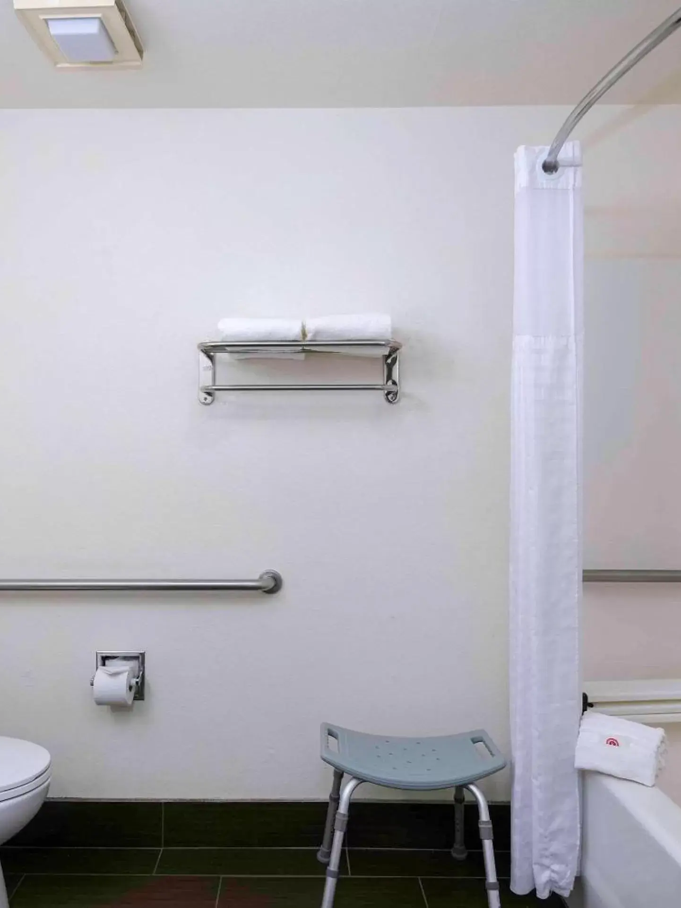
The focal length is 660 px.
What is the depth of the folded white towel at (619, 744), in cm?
154.1
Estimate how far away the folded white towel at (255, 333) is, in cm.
178.4
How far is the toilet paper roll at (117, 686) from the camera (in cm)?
186.7
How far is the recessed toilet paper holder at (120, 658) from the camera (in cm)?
196.5
